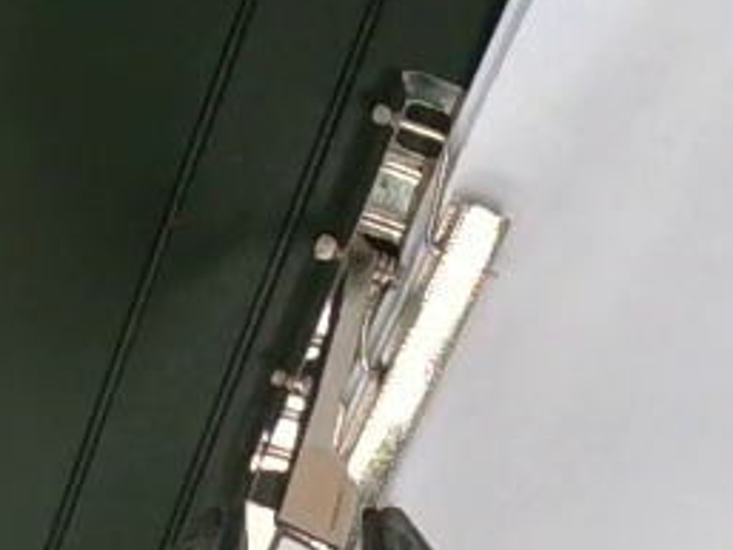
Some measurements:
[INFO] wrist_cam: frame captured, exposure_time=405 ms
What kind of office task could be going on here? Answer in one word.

Filing

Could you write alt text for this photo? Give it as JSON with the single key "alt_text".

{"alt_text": "A shiny metal clip mechanism lying between a dark grooved surface and a plain white area"}

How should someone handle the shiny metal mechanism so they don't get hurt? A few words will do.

Gently, keeping fingers clear

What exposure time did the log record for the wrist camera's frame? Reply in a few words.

405 ms

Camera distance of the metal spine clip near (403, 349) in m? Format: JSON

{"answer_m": 0.220}

